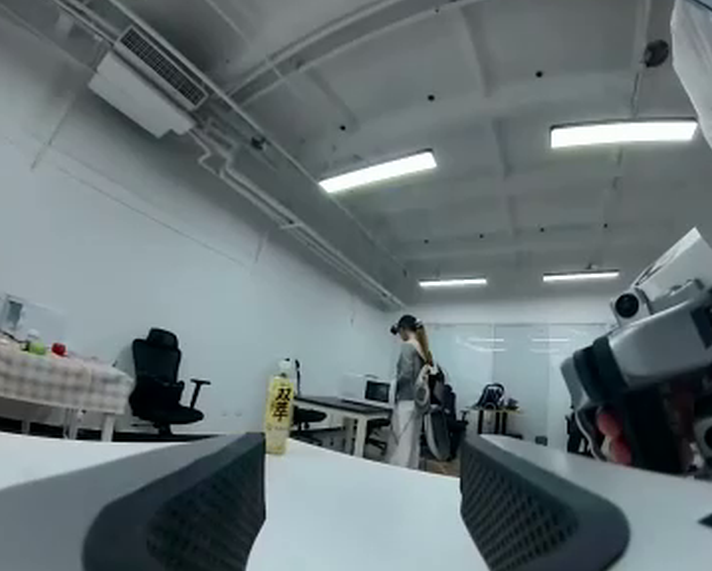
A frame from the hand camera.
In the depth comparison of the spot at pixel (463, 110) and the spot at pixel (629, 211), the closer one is the spot at pixel (463, 110).
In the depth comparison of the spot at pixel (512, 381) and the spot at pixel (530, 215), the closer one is the spot at pixel (530, 215).
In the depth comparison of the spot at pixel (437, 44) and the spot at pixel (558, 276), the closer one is the spot at pixel (437, 44).
